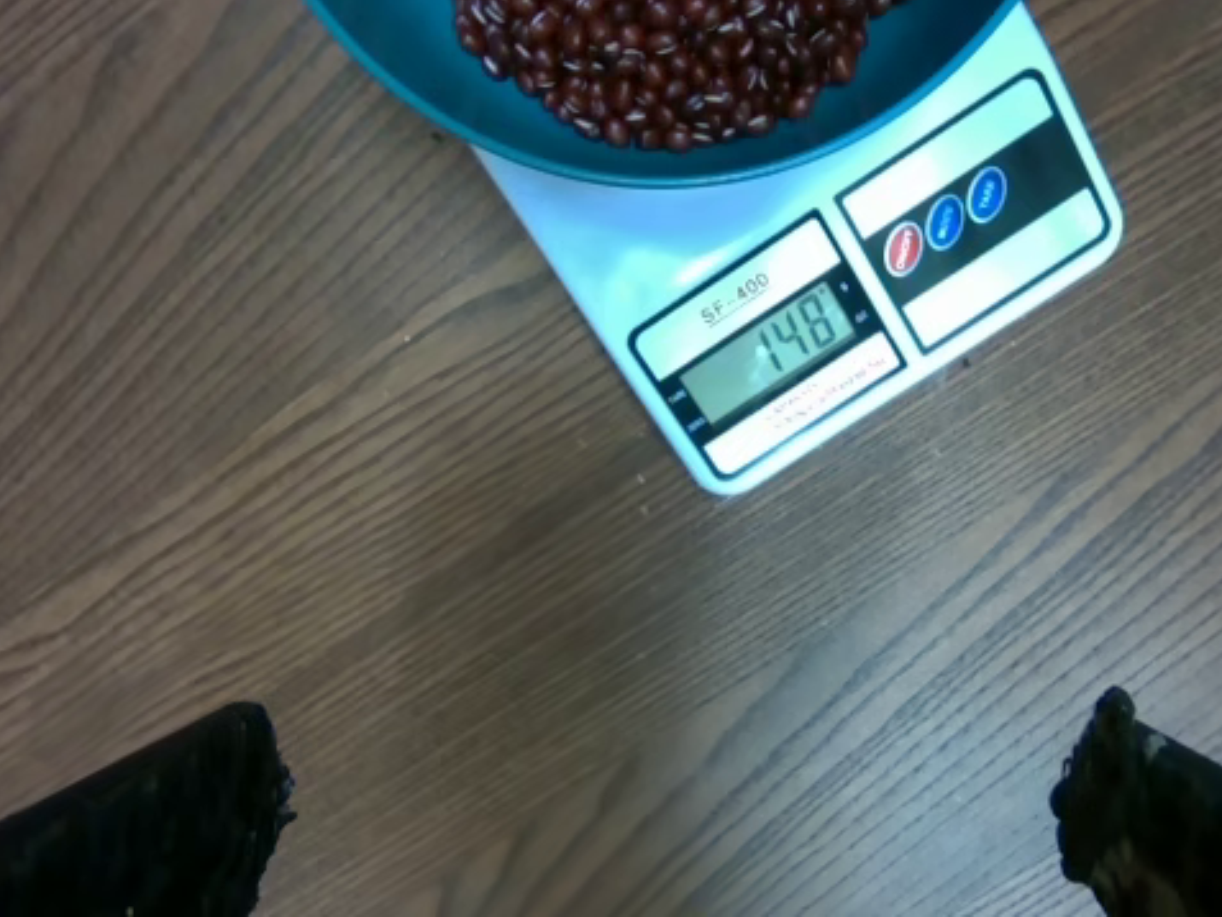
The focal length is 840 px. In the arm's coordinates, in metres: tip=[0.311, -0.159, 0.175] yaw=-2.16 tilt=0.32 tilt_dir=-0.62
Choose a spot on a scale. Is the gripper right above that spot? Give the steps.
Scale: at (785, 290)
Where the gripper would land: (681, 482)
Error right in the image ~ 0.030 m
Error up in the image ~ 0.062 m
Image right, in the arm's axes = (cos(yaw), sin(yaw)) = (cos(-2.16), sin(-2.16)) = (-0.556, -0.831)
Image up, in the arm's axes = (-sin(yaw), cos(yaw)) = (0.831, -0.556)
Move = error right * image right + error up * image up = 0.030 * (-0.556, -0.831) + 0.062 * (0.831, -0.556) = (0.035, -0.059) m
Target = tip + move = (0.311, -0.159) + (0.035, -0.059) = (0.346, -0.218) m
Length of the move = sqrt(0.035**2 + (-0.059)**2) = 0.069 m
Lined up (within 0.02 m)? 0.069 >= 0.02, so no
